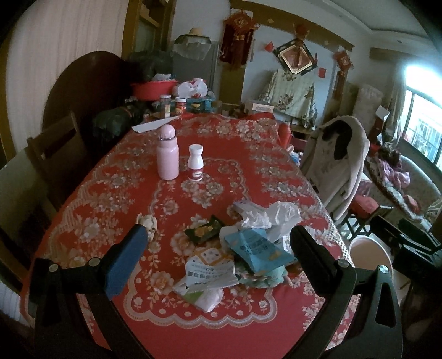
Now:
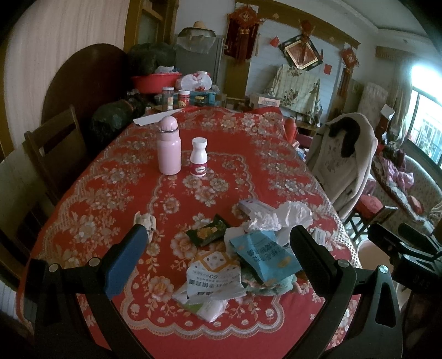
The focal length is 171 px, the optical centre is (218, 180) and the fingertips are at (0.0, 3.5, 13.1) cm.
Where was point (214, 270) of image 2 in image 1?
[210, 264]
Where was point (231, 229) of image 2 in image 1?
[226, 228]
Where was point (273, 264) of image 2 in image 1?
[264, 257]
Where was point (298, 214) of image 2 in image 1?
[286, 213]
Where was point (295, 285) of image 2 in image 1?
[285, 278]
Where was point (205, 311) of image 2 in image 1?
[202, 300]
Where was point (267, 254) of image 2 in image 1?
[258, 249]
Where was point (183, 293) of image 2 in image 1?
[182, 285]
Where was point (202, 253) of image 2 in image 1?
[199, 249]
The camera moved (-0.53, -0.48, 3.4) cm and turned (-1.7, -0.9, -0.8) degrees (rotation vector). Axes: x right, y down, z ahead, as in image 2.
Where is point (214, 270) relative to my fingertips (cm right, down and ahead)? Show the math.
Match in image 1: (210, 264)
Lens distortion: too large to triangulate
Depth ≈ 24.7 cm
Right of the camera ≈ -0.6 cm
Down from the camera ≈ 14.5 cm
Offset = (right, down, depth) − fingertips = (-0.6, 14.5, 24.7) − (0.0, 3.5, 13.1) = (-0.6, 11.0, 11.6) cm
Is that point where the fingertips would close? no
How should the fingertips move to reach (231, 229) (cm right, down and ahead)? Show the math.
Match in image 1: (226, 228)
Lens distortion: small
Without the rotation = (226, 228) rotated by (1.7, 0.9, 0.8) degrees = (228, 223)
Shift in y = 223 − 229 = -6 px, too small to triangulate
Depth ≈ 32.6 cm
Right of the camera ≈ 2.6 cm
Down from the camera ≈ 9.7 cm
Offset = (right, down, depth) − fingertips = (2.6, 9.7, 32.6) − (0.0, 3.5, 13.1) = (2.6, 6.2, 19.5) cm
Is that point where the fingertips would close? no
